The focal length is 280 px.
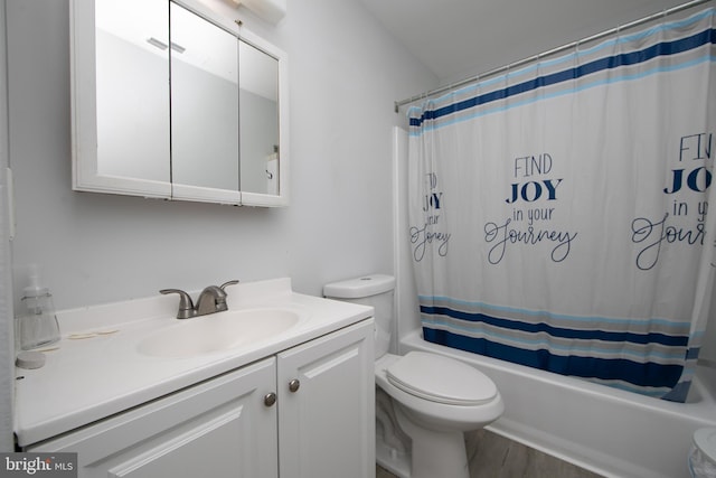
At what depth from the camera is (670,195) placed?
1.12m

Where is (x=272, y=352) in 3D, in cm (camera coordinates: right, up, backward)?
(-20, -26, -65)

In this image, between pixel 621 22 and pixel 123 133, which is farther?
pixel 621 22

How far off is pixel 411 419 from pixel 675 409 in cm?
101

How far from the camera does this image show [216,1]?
3.20 feet

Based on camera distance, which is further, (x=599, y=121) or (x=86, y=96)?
(x=599, y=121)

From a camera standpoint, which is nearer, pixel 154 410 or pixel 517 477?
pixel 154 410

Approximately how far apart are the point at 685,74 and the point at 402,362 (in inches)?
64.2

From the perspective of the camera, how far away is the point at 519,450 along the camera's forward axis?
1.33m

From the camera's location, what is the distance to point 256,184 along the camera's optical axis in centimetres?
107

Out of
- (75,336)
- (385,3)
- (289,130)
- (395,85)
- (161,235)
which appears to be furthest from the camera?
(395,85)

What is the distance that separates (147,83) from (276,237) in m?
0.64

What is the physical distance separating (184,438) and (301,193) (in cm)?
95

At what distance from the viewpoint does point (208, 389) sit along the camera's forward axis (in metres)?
0.53

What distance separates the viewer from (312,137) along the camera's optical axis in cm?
132

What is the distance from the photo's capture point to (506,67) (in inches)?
56.3

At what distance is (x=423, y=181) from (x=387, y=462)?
59.5 inches

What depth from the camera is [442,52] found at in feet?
6.54

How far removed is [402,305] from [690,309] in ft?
4.13

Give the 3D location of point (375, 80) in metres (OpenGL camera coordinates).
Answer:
(0.10, 0.96, -1.68)

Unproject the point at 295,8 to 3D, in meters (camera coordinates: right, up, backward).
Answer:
(-0.28, 1.03, -1.24)

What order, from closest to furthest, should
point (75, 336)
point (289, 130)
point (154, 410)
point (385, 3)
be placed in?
point (154, 410), point (75, 336), point (289, 130), point (385, 3)

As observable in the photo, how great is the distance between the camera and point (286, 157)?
1137mm
